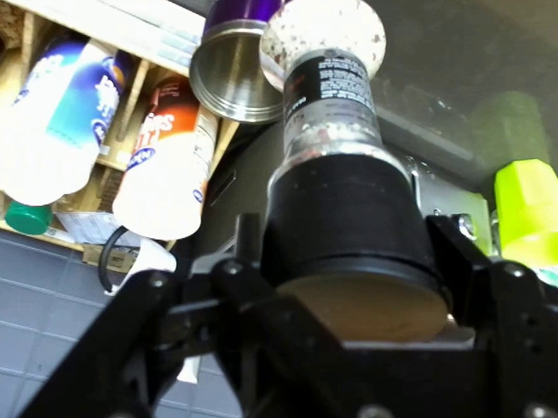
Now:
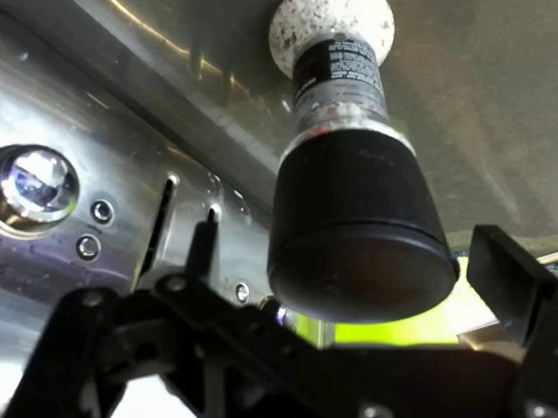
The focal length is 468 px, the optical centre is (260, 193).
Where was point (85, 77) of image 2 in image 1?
hidden
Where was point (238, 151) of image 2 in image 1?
[417, 143]
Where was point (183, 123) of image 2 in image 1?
[385, 136]
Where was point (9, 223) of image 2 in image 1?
hidden
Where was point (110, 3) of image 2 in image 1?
hidden
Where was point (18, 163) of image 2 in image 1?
hidden
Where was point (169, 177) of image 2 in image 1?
hidden
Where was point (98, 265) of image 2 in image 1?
hidden
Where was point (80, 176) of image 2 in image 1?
hidden
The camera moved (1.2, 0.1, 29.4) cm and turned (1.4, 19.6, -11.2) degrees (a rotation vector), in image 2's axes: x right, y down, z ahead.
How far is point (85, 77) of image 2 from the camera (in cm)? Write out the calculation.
Same point in image 1: hidden, so can't triangulate
Depth: about 23.9 cm
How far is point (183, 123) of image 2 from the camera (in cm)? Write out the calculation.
Same point in image 1: (385, 136)
Lens distortion: small
Without the rotation = (385, 136) rotated by (-1.4, -19.6, 11.2) degrees = (230, 158)
Parallax in x = 230 - 183 = 47 px
Pixels from centre = 230 - 260 = -30 px
Depth = (focal length * move right - pixels from centre * move ahead) / parallax = (468 * 1.2 - (-30) * 29.4) / 47 = (561.6 - (-882)) / 47 = 1443.6 / 47 = 30.7 cm
